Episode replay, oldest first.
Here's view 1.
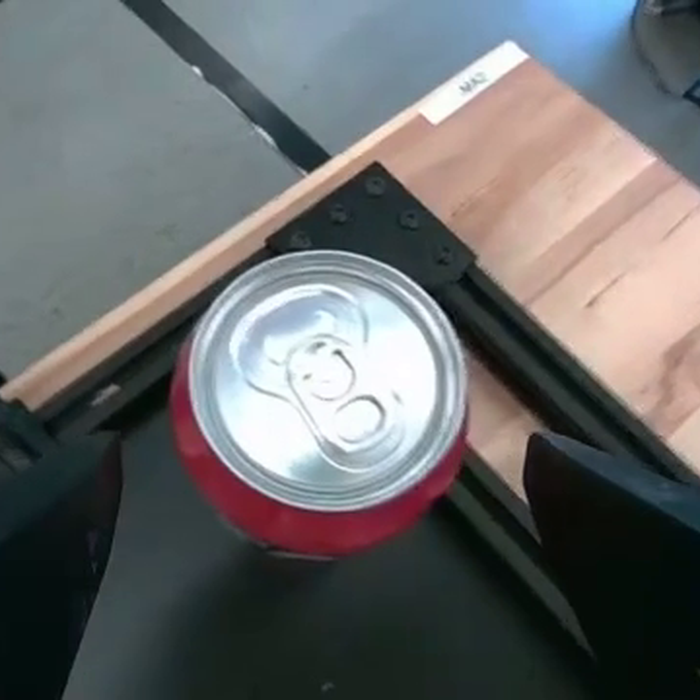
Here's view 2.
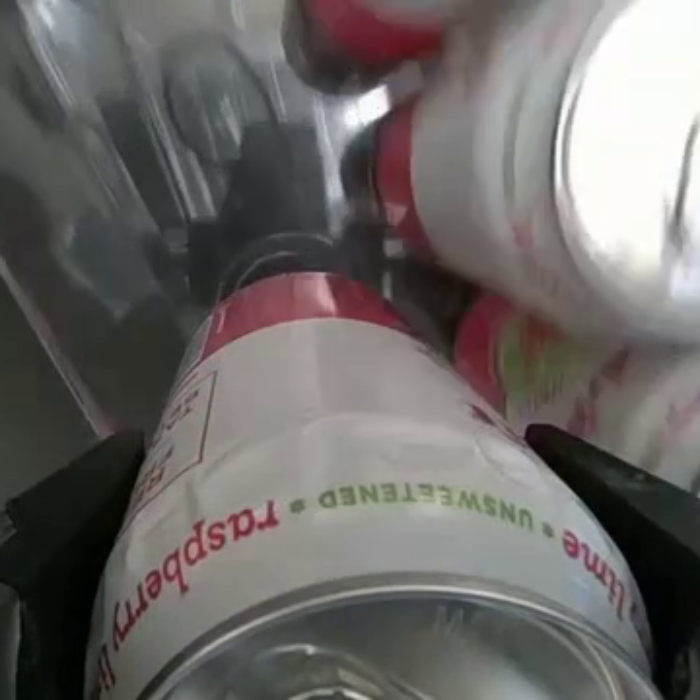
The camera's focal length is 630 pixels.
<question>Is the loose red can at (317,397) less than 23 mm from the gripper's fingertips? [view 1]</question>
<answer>Yes.</answer>
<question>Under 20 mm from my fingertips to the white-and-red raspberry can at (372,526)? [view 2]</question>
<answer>No.</answer>
